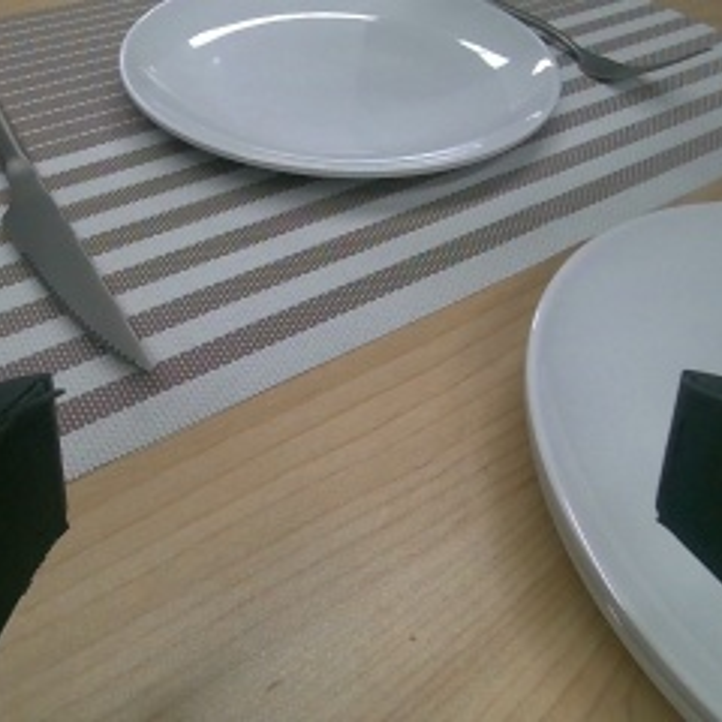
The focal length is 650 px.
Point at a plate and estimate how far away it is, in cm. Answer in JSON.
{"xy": [356, 88], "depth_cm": 30.7}
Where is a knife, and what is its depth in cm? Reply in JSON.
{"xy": [37, 230], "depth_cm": 23.1}
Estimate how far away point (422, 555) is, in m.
0.162
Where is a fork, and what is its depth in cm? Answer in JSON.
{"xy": [609, 70], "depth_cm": 33.3}
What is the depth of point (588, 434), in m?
0.173
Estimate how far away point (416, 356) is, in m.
0.205
